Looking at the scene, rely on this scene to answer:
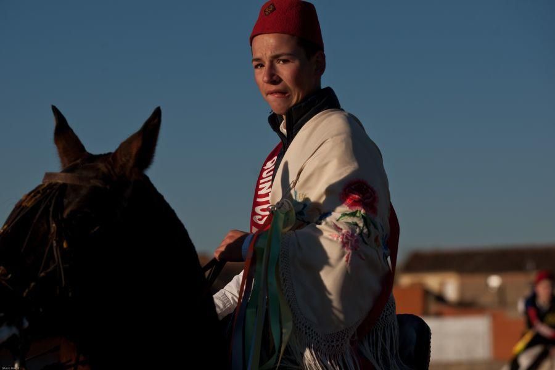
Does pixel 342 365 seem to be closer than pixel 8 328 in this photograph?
No

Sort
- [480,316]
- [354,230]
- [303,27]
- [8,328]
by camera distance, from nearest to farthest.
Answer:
[8,328], [354,230], [303,27], [480,316]

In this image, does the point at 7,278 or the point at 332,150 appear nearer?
the point at 7,278

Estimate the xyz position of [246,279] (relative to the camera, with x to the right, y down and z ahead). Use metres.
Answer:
(-0.12, 0.37, 6.58)

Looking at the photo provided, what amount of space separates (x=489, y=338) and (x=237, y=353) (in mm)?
36017

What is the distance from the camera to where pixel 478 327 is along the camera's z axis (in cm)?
4152

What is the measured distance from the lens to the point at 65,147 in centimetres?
626

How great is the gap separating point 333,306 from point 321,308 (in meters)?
0.05

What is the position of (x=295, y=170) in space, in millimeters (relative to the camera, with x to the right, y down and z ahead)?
(76, -61, 6986)

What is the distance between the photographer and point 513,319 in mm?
45686

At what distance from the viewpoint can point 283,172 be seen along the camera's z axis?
7123 mm

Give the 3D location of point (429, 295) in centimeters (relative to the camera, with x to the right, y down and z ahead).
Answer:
(574, 416, 6305)

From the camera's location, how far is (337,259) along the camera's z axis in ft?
20.6

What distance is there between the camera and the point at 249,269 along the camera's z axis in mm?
6531

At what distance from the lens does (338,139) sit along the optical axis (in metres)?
6.87

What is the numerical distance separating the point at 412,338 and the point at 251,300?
3.37 feet

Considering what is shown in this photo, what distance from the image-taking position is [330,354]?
6.32 meters

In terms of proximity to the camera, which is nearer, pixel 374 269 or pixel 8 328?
pixel 8 328

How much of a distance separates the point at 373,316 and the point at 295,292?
474 mm

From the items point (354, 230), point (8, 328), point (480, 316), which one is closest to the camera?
point (8, 328)

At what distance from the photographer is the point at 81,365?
232 inches

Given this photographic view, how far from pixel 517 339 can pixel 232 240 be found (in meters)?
37.7

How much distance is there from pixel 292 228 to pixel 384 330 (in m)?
0.59
